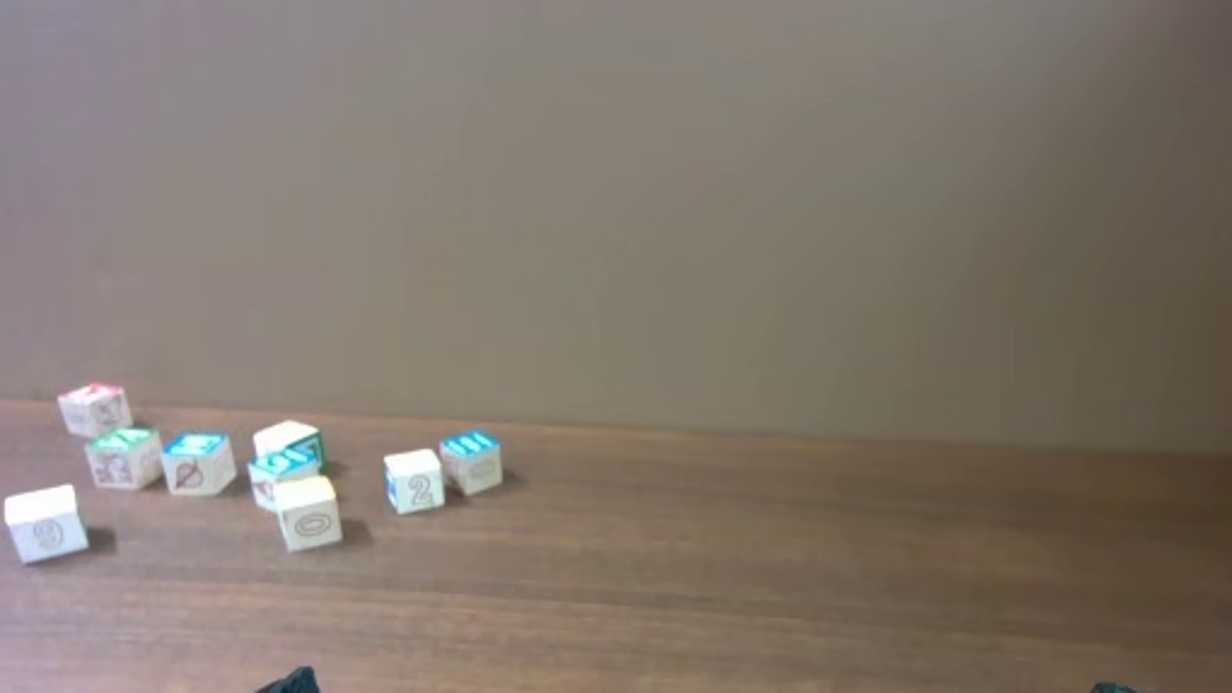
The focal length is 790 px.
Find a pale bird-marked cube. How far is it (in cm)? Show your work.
Location: (44, 522)
Opposite edges: (37, 492), (53, 557)
Apparent size = √((53 - 37)² + (557 - 492)²) = 67 px
Physical size ≈ 3.8 cm
Distance = focal length × physical size / apparent size = 790 × 3.8 / 67 = 44.8 cm
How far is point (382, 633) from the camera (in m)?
0.394
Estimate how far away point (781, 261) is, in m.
0.589
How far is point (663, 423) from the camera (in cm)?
64.5
